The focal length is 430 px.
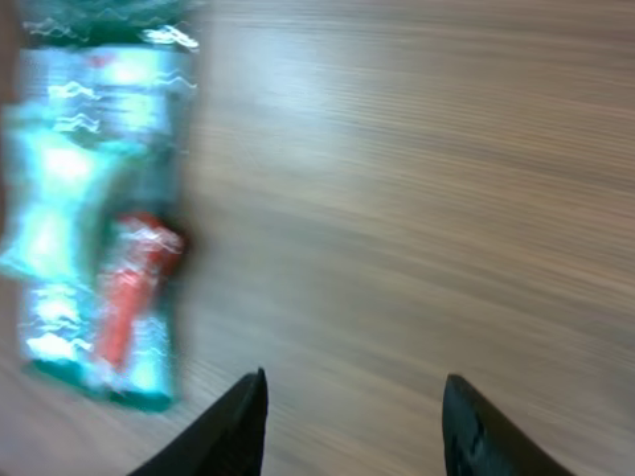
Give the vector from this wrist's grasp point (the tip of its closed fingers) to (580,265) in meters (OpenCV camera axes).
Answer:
(0.116, -0.022, 0.097)

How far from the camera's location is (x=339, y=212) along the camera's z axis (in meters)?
0.247

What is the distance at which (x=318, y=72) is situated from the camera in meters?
0.243

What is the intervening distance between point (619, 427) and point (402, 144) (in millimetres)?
175

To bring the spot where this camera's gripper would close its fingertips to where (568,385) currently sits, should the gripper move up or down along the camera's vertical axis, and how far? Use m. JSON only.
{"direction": "down", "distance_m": 0.038}

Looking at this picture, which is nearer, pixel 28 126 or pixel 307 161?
pixel 307 161

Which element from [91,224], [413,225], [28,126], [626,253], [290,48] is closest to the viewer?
[626,253]

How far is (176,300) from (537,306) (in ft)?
0.772

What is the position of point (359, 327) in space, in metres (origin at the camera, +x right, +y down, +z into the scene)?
(0.025, 0.052, 0.249)

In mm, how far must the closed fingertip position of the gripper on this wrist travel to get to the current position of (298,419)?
202

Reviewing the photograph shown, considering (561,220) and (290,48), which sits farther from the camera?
(290,48)

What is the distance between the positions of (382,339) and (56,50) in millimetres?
309

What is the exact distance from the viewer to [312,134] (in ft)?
0.815

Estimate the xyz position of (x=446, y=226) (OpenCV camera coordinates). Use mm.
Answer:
(68, -6, 219)

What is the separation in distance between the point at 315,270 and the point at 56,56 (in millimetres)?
251

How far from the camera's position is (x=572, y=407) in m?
0.201

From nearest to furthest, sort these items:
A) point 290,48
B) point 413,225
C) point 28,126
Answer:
1. point 413,225
2. point 290,48
3. point 28,126

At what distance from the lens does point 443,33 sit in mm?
209

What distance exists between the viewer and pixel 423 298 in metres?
0.229

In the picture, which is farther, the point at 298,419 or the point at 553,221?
the point at 298,419

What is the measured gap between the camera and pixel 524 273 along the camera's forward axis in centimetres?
20.4

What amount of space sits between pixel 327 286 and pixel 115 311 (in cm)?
15.4

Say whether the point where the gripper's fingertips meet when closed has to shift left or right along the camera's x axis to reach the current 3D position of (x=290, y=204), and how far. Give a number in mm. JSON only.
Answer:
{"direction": "left", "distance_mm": 24}

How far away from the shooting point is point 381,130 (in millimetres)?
230

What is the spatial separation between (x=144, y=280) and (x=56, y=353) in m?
0.140

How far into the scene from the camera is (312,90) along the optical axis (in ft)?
0.805

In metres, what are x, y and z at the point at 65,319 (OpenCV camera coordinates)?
(-0.194, 0.063, 0.348)
